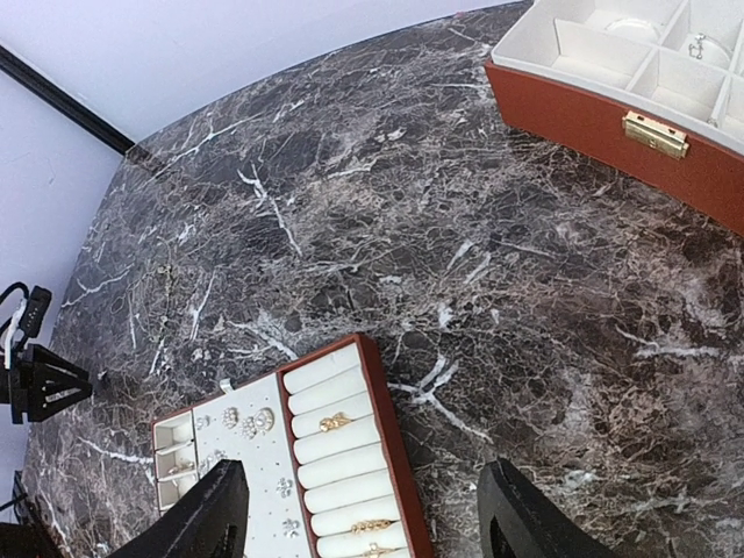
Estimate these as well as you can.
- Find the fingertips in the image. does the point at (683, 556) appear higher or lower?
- Lower
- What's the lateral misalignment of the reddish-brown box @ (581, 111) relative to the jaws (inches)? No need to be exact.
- 5 inches right
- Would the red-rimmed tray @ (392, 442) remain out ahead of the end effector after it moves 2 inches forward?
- Yes
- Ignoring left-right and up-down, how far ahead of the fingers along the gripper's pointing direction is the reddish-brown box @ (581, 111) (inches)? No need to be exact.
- Around 6 inches
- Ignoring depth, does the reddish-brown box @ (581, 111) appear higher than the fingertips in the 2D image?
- Yes
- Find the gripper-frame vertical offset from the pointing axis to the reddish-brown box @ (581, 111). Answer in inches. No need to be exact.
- 4 inches up
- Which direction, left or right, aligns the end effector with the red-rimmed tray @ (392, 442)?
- Right
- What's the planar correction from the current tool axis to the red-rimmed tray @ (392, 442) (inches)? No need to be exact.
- 1 inch right, then 3 inches down
